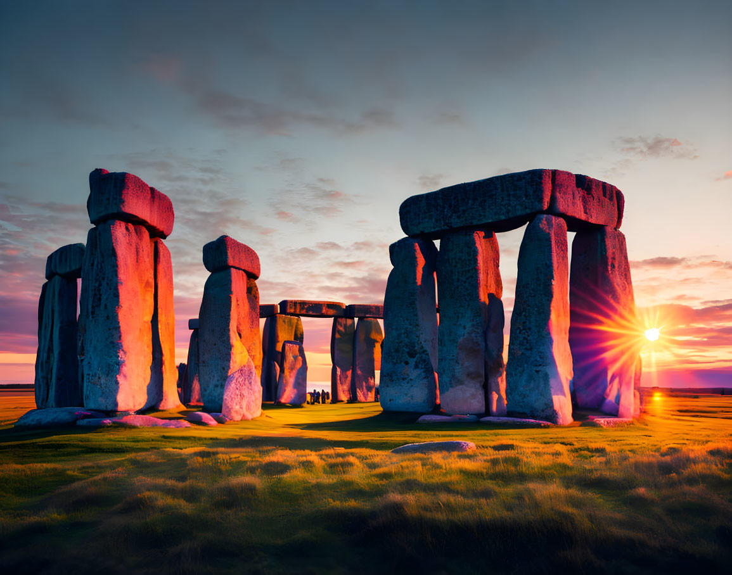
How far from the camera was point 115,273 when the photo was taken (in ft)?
35.3

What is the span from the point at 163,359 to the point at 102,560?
9.17m

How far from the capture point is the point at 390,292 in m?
13.9

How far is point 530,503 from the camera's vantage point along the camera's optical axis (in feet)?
13.3

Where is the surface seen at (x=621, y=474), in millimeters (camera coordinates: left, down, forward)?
(-2434, 1785, 4980)

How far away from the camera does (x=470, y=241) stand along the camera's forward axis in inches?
501

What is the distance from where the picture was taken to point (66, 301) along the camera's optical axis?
15125 millimetres

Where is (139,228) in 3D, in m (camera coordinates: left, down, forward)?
(5.07, -1.31, 11.67)

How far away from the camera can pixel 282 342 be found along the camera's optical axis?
2292 centimetres

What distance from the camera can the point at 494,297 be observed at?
42.2ft

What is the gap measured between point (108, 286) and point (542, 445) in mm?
8797

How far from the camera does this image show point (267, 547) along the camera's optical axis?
11.9 feet

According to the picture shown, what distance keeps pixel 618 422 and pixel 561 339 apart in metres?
2.11

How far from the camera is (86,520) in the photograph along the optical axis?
4223 mm

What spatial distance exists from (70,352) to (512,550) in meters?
14.7

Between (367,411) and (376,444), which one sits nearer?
(376,444)

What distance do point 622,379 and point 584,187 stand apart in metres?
4.67

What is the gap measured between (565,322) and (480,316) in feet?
6.30

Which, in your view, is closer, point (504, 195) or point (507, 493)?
point (507, 493)

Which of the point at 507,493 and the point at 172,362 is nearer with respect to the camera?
the point at 507,493

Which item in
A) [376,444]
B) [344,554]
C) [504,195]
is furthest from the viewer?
[504,195]

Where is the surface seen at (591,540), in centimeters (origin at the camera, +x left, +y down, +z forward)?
(-150, 168, 346)

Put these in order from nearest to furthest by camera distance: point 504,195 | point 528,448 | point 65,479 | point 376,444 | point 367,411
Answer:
point 65,479 < point 528,448 < point 376,444 < point 504,195 < point 367,411
